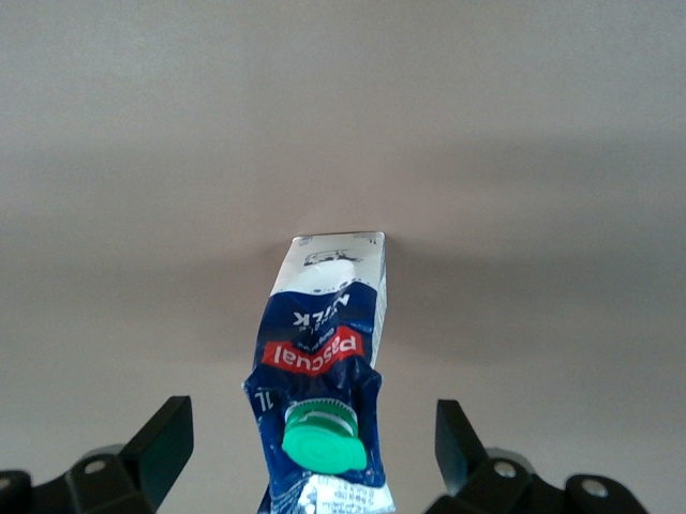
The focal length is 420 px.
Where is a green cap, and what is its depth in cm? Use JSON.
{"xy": [323, 443], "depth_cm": 16.2}
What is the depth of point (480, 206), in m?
0.319
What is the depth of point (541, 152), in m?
0.301
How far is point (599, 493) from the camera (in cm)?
9.3
